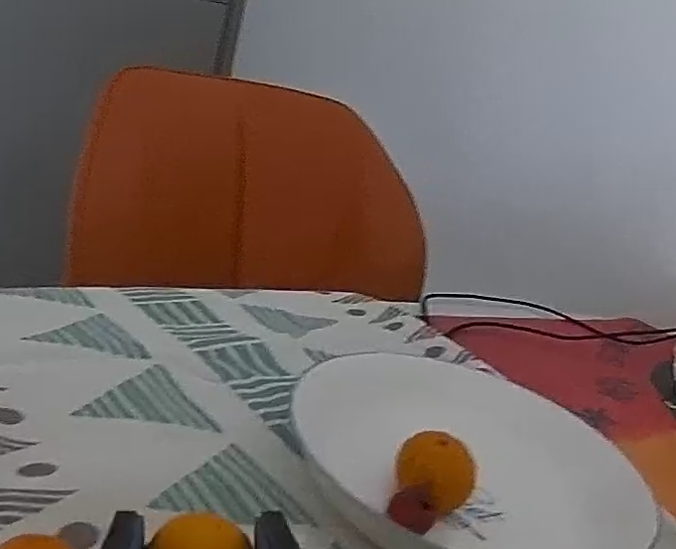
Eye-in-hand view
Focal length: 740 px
What's the range from the camera to the spot at (426, 67) (m)?
1.3

Which is further into the scene, the spot at (99, 35) or the spot at (446, 20)?
spot at (99, 35)

How far would I have to move to get from the spot at (82, 408) to the spot at (446, 20) in a straight line (m)?
1.1

Is the spot at (649, 183) further away from the camera than the spot at (296, 340)? Yes or no?
yes

Next: depth of the spot at (67, 71) minus depth of the spot at (82, 408). I need it in m.
1.2

Next, the distance between the spot at (426, 67) and the spot at (67, 71). I need it in m.
0.8

Give the 3D distance separating the spot at (649, 183) and the spot at (296, 340). I need it in m.
0.7

